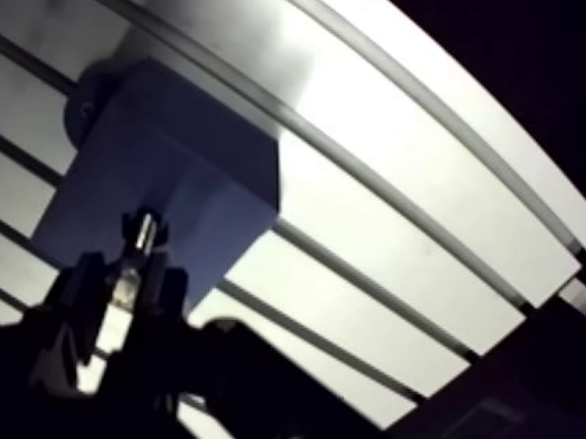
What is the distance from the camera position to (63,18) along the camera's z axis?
219 mm

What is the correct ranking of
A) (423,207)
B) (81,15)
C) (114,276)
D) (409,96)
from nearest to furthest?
(114,276) < (81,15) < (409,96) < (423,207)

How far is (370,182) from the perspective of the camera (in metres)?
0.277

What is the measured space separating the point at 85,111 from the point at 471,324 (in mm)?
257

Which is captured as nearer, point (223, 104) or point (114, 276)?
point (114, 276)

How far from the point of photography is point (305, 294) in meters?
0.303

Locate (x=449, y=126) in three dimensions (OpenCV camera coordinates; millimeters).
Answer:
(81, -47, 262)

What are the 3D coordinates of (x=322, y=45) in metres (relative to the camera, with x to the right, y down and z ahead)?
(0.015, -0.079, 0.233)

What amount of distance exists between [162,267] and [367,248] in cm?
15.1

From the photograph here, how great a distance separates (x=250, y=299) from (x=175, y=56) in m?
0.148

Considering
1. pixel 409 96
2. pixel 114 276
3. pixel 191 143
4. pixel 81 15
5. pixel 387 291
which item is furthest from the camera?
pixel 387 291

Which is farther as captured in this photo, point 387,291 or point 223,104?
point 387,291

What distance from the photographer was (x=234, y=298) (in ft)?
1.001

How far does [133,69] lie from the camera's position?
0.215 metres

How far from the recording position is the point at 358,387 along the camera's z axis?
345 mm

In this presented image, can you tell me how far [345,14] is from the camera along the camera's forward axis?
0.741 ft

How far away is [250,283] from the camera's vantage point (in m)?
0.298

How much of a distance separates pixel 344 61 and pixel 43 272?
21.0cm

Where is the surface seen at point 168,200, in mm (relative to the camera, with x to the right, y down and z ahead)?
(-46, -7, 192)

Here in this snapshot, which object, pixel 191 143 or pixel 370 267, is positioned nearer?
pixel 191 143

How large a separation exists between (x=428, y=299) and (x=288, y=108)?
14.2 cm

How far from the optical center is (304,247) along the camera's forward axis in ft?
0.963

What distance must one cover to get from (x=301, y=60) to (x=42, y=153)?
141mm
